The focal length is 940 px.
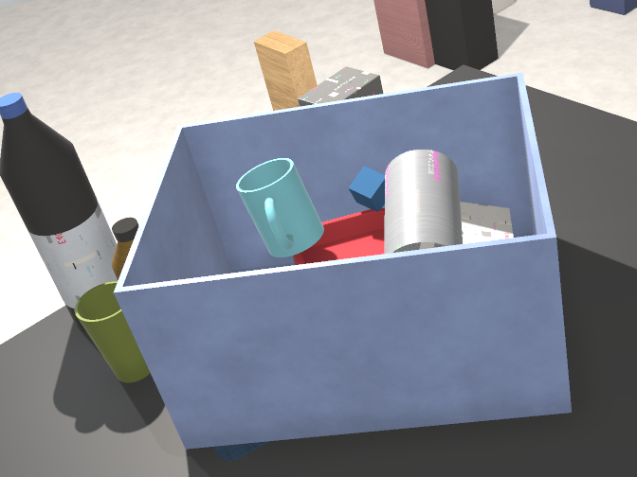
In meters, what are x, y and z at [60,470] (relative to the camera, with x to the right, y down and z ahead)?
(-0.275, 0.248, 1.012)

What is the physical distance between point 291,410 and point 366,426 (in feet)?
0.256

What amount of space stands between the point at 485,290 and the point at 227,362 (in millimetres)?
260

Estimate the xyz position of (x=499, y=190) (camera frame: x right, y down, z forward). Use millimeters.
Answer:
(216, -57, 1117)

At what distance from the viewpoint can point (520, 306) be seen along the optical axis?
0.840 meters

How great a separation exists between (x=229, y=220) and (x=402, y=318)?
379mm

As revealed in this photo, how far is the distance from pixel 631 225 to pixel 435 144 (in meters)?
0.263

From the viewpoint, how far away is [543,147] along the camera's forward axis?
1.299m

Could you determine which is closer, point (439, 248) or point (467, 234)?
point (439, 248)

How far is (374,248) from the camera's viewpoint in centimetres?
101.8

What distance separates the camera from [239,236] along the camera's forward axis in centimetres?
118.9

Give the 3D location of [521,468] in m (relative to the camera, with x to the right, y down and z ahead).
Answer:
(0.191, 0.217, 0.880)

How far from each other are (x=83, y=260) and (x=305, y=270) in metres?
0.394

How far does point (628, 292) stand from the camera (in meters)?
1.034

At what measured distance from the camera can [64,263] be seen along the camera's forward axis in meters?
1.122

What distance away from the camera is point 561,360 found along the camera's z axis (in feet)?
2.877

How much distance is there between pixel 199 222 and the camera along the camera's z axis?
111.6 cm

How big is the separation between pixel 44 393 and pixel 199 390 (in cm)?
27.4

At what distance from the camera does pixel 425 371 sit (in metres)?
0.899
